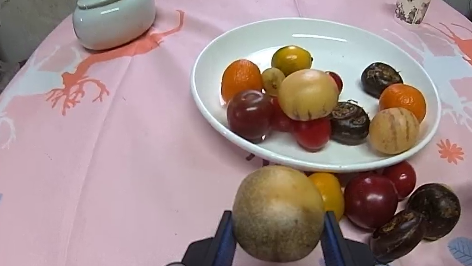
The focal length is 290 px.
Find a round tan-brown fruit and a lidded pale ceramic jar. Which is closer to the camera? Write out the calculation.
Round tan-brown fruit: at (277, 215), depth ≈ 10.2 cm
Lidded pale ceramic jar: at (114, 12), depth ≈ 31.9 cm
Depths: 10.2 < 31.9
Closer: round tan-brown fruit
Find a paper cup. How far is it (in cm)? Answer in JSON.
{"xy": [412, 1], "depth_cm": 40.5}
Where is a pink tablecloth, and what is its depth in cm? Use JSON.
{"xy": [101, 175], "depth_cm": 21.2}
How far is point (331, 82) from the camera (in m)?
0.20
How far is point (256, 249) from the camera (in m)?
0.10
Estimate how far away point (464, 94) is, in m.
0.32
